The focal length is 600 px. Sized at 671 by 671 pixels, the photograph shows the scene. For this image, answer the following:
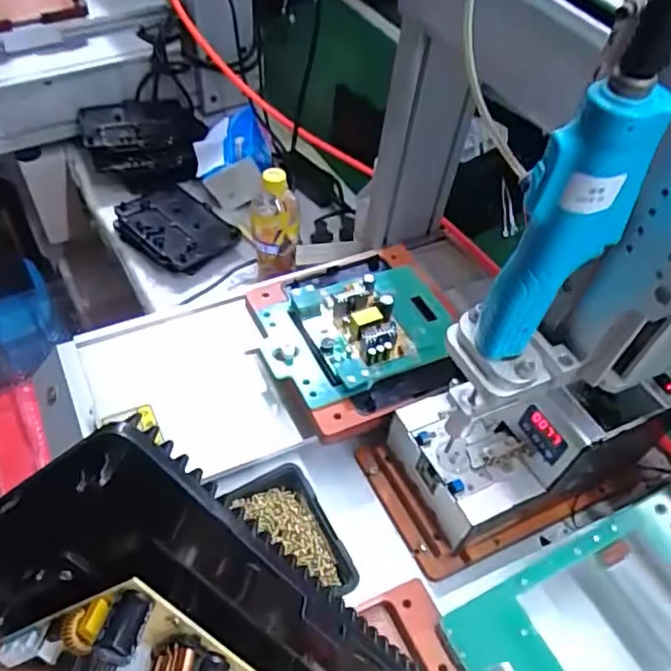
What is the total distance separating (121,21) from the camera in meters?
1.152

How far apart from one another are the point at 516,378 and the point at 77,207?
1106 mm

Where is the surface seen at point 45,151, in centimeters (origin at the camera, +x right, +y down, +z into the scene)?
(-55.2, -34.8, 113.4)

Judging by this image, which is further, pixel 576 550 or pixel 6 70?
pixel 6 70

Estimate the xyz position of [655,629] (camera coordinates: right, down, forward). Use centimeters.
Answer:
(25.8, 24.0, 49.6)

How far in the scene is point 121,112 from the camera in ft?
3.574

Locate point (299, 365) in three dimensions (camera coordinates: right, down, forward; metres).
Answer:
(-0.036, 0.031, 0.588)

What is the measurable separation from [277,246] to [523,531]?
1.580ft

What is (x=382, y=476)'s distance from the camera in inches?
22.90

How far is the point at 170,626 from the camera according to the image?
0.196 m

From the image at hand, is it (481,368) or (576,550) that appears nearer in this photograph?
(481,368)

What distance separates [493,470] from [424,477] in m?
0.060

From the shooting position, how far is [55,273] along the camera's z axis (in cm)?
134.9

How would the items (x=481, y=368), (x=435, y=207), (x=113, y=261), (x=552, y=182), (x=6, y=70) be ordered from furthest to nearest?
1. (x=113, y=261)
2. (x=6, y=70)
3. (x=435, y=207)
4. (x=481, y=368)
5. (x=552, y=182)

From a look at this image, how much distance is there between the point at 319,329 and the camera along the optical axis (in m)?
0.627

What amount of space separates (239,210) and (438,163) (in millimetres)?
420

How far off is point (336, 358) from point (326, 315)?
6.6cm

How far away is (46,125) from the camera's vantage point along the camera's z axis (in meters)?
1.086

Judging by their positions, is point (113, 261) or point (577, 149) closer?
point (577, 149)

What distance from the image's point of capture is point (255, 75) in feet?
3.962

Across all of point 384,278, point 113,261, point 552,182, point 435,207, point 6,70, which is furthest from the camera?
point 113,261

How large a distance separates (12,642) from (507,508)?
1.276ft

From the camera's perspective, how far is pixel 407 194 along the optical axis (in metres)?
0.797
